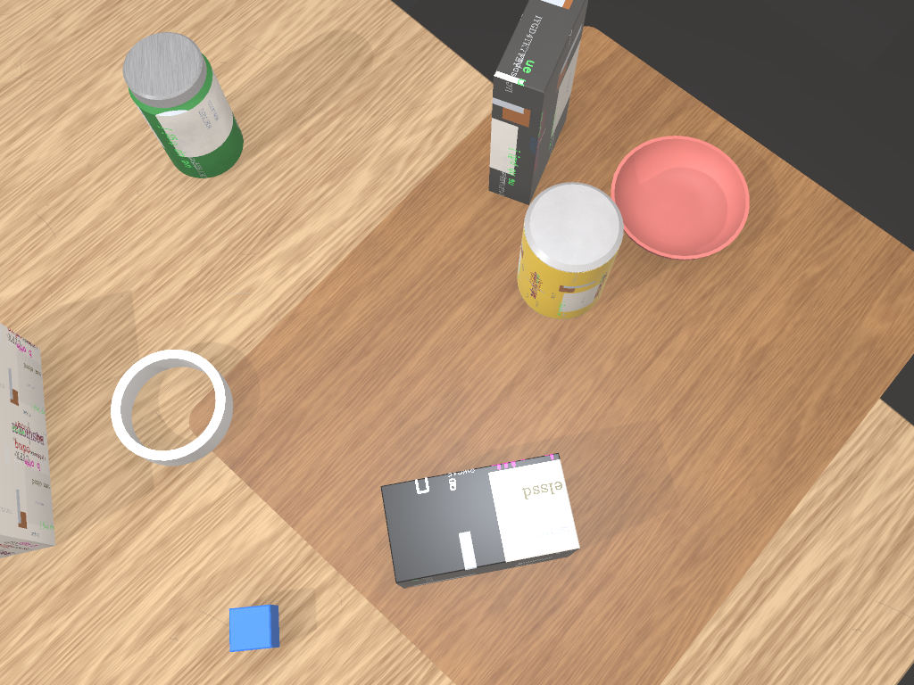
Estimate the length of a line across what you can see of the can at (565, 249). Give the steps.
True span ≈ 7.0 cm
Edges: (523, 233), (611, 267)
Apparent span = √((611 − 523)² + (267 − 233)²) = 94 px
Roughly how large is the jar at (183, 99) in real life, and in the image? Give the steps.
True span ≈ 13.0 cm
Edges: (144, 38), (227, 169)
Apparent span = √((227 − 144)² + (169 − 38)²) = 155 px
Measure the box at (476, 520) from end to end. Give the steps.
True span ≈ 12.8 cm
Edges: (389, 537), (569, 504)
Apparent span = √((569 − 389)² + (537 − 504)²) = 183 px
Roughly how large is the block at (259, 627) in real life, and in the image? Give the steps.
True span ≈ 3.5 cm
Edges: (230, 629), (279, 626)
Apparent span = √((279 − 230)² + (629 − 626)²) = 49 px
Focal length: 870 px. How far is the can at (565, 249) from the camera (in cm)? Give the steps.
Depth = focal length × true span / apparent span = 870 × 7.0 / 94 = 64.8 cm
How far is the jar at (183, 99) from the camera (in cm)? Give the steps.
Depth = focal length × true span / apparent span = 870 × 13.0 / 155 = 73.0 cm
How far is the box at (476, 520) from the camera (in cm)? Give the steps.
Depth = focal length × true span / apparent span = 870 × 12.8 / 183 = 60.9 cm
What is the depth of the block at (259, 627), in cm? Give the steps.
Depth = focal length × true span / apparent span = 870 × 3.5 / 49 = 62.1 cm
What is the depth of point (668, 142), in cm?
75.6
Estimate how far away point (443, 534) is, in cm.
60.2
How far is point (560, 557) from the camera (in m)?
0.664
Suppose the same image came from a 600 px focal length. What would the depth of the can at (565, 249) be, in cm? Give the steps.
Depth = focal length × true span / apparent span = 600 × 7.0 / 94 = 44.7 cm
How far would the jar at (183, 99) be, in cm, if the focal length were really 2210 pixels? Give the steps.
Depth = focal length × true span / apparent span = 2210 × 13.0 / 155 = 185.4 cm
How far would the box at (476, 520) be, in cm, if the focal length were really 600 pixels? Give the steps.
Depth = focal length × true span / apparent span = 600 × 12.8 / 183 = 42.0 cm
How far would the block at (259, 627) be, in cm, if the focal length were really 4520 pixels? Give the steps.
Depth = focal length × true span / apparent span = 4520 × 3.5 / 49 = 322.9 cm
